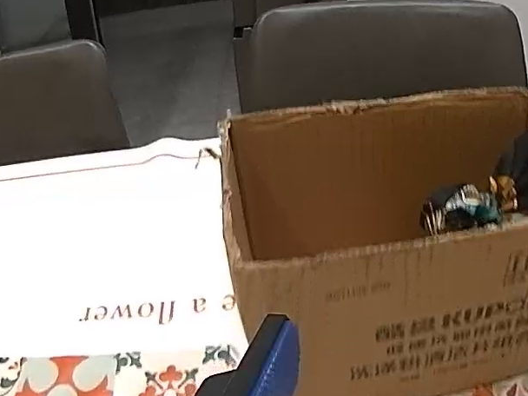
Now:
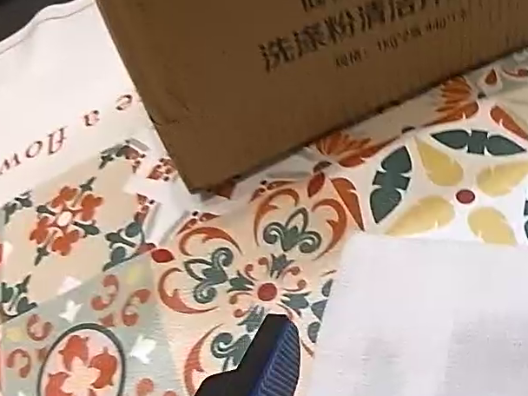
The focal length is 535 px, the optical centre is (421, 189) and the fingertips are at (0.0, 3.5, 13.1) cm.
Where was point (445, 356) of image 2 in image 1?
out of view
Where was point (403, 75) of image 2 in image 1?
[447, 383]
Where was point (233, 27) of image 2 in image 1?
[334, 359]
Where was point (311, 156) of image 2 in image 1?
out of view
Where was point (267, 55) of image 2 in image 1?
[354, 372]
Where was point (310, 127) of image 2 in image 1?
out of view
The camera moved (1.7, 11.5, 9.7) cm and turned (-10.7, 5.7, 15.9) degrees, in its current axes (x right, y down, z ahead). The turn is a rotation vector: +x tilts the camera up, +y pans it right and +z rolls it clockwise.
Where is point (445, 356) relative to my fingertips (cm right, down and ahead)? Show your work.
Same point in image 1: out of view, so can't triangulate
Depth by eye: about 17.6 cm
Right of the camera: about 0.8 cm
Down from the camera: about 5.7 cm
Offset = (right, down, depth) - fingertips = (0.8, 5.7, 17.6) - (0.0, 3.5, 13.1) = (0.8, 2.2, 4.5) cm
Between the fingers? no
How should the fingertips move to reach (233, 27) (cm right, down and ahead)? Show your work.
Same point in image 1: (334, 359)
Lens distortion: too large to triangulate
Depth by eye: about 18.9 cm
Right of the camera: about -7.2 cm
Down from the camera: about -6.2 cm
Offset = (right, down, depth) - fingertips = (-7.2, -6.2, 18.9) - (0.0, 3.5, 13.1) = (-7.2, -9.7, 5.8) cm
Between the fingers? no
